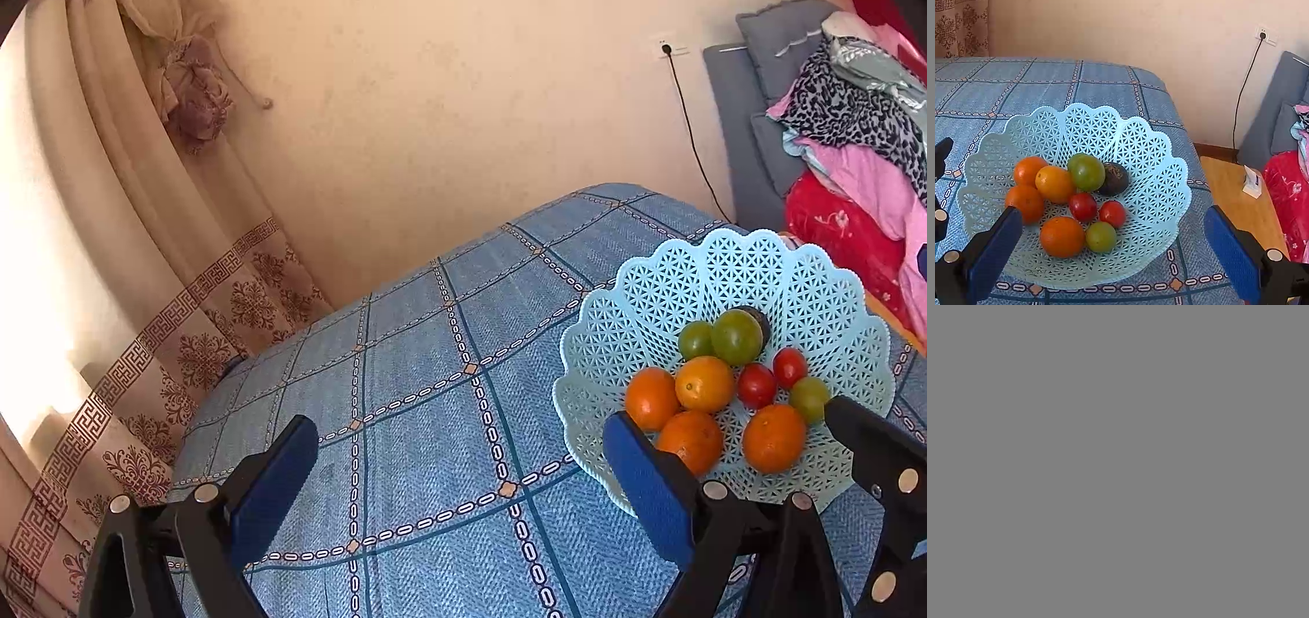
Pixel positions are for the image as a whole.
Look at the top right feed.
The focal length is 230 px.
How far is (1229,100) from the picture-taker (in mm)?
1287

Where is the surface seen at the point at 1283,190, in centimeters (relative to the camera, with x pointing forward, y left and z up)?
(100.0, -88.7, -21.0)

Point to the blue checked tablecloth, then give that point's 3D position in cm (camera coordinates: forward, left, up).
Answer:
(1003, 95), at (36.9, 21.9, 10.5)

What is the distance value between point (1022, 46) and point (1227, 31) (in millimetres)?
1128

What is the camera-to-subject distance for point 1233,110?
1.335m

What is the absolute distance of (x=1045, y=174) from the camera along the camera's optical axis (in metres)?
0.207

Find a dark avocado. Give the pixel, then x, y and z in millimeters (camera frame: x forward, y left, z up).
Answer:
(1115, 178), at (232, 6, -26)

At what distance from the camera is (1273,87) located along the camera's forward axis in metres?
1.156

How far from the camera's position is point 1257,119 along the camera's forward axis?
1.320m

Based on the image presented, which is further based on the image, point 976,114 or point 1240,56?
point 1240,56

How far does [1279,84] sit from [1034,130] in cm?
142.9

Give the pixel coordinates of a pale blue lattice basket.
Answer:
(1151,139)

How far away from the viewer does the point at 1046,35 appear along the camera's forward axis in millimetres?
1031

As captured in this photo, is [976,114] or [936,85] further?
[936,85]

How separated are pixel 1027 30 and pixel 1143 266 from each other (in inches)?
48.71

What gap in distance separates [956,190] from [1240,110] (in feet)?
4.995

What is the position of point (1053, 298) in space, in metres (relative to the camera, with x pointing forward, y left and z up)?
(0.155, 0.056, -0.122)

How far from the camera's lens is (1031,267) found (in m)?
0.149

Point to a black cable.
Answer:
(1239, 96)

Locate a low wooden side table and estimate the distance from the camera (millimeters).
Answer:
[1239, 198], 890 millimeters

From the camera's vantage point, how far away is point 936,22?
0.543 m

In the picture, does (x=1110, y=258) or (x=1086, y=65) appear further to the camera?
(x=1086, y=65)
